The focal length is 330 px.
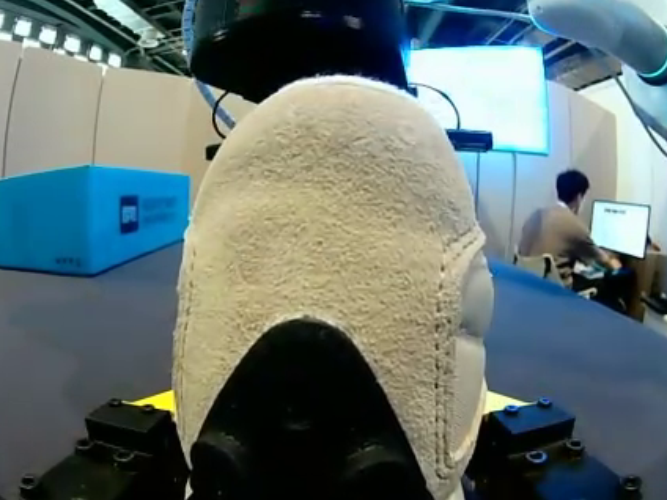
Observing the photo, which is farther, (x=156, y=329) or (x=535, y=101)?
(x=535, y=101)

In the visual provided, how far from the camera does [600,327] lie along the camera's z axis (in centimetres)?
24.5

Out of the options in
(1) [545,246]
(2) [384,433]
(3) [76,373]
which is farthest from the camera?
(1) [545,246]

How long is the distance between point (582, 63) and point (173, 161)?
4746 mm

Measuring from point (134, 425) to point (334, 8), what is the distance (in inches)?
4.90

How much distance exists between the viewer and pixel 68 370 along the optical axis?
145mm

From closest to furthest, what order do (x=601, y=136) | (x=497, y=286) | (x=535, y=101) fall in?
(x=497, y=286) < (x=535, y=101) < (x=601, y=136)

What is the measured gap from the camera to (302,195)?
0.180ft

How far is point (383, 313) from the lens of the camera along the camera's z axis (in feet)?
0.17

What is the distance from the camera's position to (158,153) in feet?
7.75

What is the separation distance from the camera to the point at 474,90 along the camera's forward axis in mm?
1638

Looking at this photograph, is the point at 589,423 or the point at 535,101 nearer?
the point at 589,423

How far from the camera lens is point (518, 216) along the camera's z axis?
190.5 centimetres

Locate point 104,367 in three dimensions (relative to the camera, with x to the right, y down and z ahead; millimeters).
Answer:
(-141, 71, 160)

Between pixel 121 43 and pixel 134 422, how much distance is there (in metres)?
6.63

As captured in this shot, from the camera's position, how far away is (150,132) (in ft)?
7.42

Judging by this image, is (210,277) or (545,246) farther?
(545,246)

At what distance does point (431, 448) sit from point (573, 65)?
15.736ft

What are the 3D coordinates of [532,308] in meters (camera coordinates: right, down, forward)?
(0.215, 0.062, 0.309)

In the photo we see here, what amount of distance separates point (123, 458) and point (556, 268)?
200.4 cm

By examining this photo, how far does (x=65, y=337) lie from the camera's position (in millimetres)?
183

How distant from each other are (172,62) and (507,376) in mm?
6650

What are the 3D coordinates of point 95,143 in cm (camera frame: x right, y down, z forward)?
(-176.5, -80.3, 191.7)
